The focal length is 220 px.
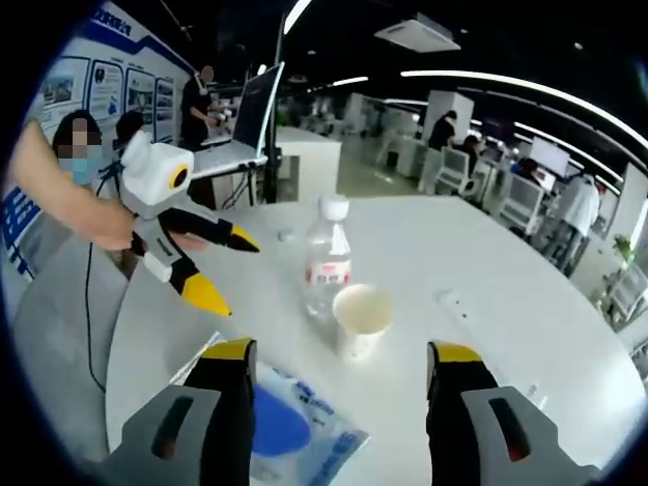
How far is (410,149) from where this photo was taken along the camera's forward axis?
12.102 ft

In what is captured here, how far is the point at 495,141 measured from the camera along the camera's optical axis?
2.381 m

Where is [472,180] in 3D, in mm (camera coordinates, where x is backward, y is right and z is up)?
(-2414, 2005, 867)

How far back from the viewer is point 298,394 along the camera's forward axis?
20.7 centimetres

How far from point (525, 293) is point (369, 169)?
13.453 feet

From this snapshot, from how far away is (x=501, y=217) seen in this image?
6.137 feet

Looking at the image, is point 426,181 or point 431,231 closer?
point 431,231

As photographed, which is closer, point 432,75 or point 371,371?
point 371,371

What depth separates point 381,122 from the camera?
13.412 feet

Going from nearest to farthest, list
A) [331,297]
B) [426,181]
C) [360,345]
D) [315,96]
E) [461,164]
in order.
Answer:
[360,345] → [331,297] → [461,164] → [426,181] → [315,96]

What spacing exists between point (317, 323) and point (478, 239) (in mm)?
561

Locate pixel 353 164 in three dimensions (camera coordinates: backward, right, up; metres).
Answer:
(-4.262, 0.578, 1.614)

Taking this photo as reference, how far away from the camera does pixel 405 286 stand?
37.5 centimetres

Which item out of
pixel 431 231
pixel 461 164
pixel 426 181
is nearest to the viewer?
pixel 431 231

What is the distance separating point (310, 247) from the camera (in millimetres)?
252

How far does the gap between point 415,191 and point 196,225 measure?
3594 millimetres

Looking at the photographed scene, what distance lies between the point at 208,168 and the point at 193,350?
382 mm

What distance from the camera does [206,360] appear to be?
0.261 feet

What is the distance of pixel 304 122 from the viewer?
4.108 m

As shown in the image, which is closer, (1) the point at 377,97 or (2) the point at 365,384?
(2) the point at 365,384

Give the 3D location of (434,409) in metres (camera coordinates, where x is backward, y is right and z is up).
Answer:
(-0.060, 0.043, -0.066)

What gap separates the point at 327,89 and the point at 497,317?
4.923m

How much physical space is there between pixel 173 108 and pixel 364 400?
469.6 cm
